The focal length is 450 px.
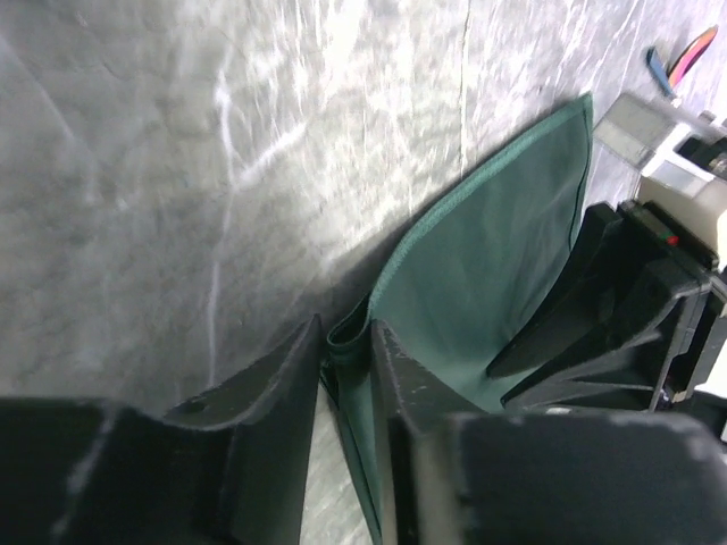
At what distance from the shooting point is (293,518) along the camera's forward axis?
0.099 meters

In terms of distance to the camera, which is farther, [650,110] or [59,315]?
[650,110]

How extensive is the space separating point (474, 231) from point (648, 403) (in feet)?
0.461

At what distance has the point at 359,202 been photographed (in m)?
0.157

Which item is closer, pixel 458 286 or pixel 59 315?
pixel 59 315

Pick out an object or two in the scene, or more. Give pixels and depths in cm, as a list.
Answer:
- rolled corner hem (347, 336): 16.6 cm

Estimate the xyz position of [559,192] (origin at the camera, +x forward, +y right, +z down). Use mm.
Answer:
(275, 123, -52)

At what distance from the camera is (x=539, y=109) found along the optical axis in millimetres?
234

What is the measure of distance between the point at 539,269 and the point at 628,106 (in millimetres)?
124

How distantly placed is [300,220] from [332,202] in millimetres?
14

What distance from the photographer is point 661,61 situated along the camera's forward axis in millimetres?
364

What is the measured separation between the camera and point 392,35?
0.475ft

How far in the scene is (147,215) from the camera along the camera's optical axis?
0.349ft

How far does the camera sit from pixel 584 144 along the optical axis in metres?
0.283

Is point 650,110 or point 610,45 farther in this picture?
point 610,45

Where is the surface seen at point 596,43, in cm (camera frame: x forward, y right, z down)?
(26.1, 14.0, -13.8)

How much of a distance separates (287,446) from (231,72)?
90mm

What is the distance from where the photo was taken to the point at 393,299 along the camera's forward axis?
18.3 centimetres
